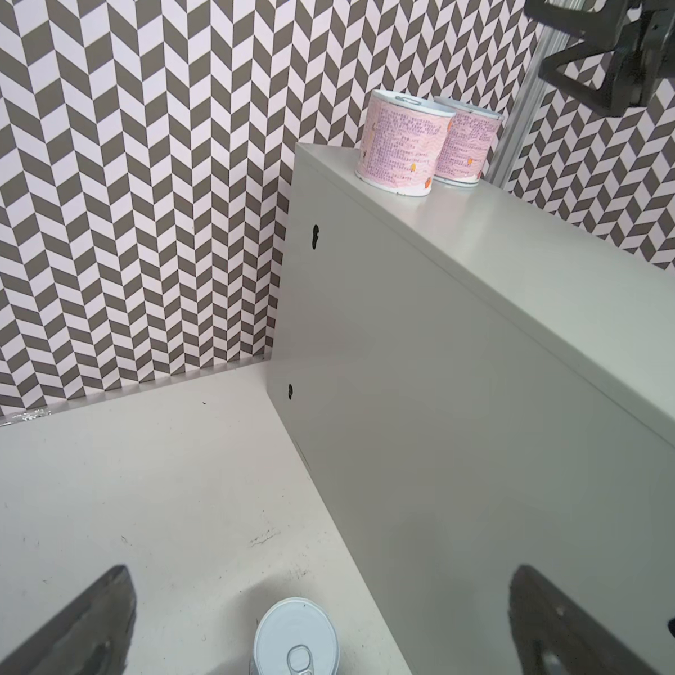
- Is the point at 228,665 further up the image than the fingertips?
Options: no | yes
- no
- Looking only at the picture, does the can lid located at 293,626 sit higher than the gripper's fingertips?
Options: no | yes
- no
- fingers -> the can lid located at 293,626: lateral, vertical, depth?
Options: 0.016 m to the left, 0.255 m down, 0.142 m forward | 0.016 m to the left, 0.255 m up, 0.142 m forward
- 0.016 m to the left, 0.255 m down, 0.142 m forward
